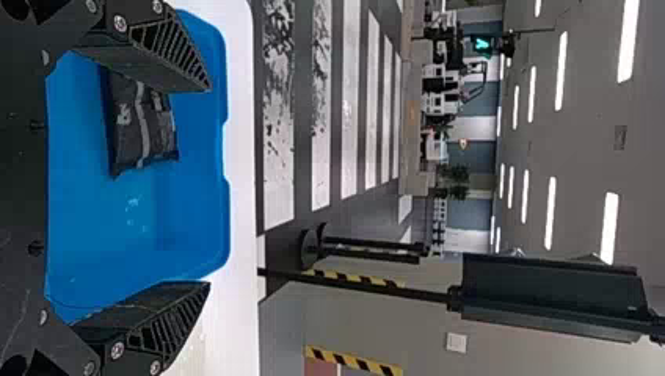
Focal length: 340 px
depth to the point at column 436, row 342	239 centimetres
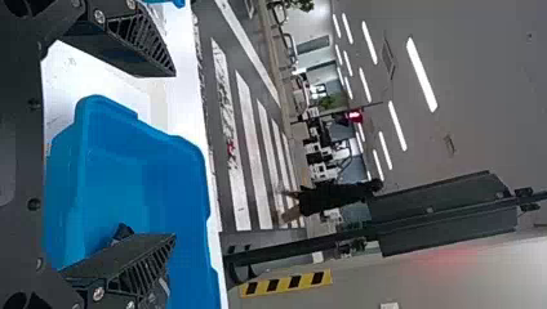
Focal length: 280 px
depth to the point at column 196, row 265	43 centimetres
